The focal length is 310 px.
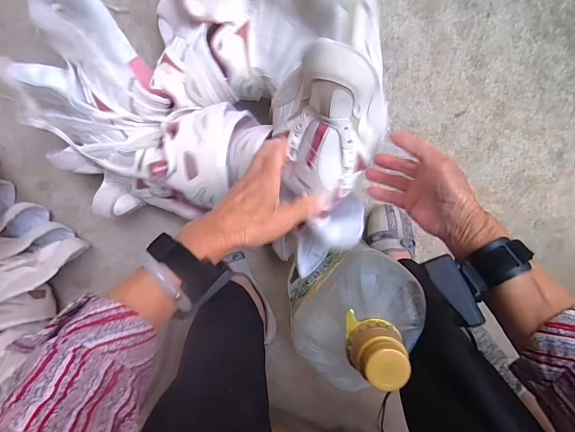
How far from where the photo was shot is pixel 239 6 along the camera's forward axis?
464mm

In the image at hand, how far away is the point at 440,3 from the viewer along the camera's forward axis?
586 mm

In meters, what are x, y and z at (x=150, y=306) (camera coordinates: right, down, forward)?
(-0.104, 0.068, 0.238)

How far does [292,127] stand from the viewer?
0.377 meters

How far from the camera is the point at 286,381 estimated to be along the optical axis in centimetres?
64.4

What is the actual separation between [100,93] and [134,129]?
6.0 cm

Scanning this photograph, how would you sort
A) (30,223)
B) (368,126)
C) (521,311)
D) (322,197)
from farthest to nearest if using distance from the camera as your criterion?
1. (30,223)
2. (322,197)
3. (368,126)
4. (521,311)

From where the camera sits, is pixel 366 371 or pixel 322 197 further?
pixel 322 197

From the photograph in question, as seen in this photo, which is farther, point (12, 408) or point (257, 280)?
point (257, 280)

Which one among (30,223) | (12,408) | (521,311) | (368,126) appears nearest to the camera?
(12,408)

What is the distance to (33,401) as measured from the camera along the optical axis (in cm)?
18.9

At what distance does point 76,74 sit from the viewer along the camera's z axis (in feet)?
1.389

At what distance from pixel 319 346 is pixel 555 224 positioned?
2.003 ft

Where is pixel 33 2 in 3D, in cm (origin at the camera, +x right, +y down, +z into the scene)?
(-30.5, -25.7, 37.5)

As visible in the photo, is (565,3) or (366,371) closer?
(366,371)

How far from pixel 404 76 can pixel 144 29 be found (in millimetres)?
485

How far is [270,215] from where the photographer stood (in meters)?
0.299

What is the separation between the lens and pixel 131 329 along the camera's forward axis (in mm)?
225

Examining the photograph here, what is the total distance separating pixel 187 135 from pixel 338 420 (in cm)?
67.0

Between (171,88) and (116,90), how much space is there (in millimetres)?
71

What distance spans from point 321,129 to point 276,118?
8.3 cm

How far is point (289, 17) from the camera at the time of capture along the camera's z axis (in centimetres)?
43.3

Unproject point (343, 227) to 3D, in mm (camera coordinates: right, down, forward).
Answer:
(70, 14, 389)
